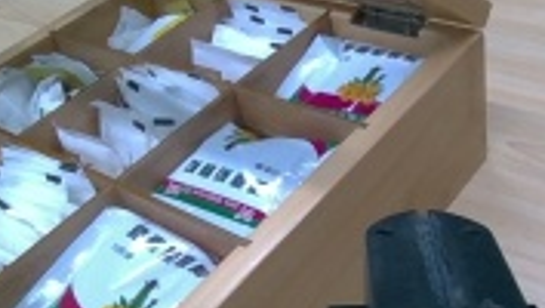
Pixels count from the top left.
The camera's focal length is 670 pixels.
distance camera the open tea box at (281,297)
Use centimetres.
23.0 cm.
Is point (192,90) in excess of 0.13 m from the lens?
Yes.
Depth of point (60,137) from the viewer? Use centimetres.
31.8 cm.
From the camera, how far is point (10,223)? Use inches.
10.6 in.
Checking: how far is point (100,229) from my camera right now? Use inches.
10.2 in.
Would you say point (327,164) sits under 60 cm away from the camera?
Yes.
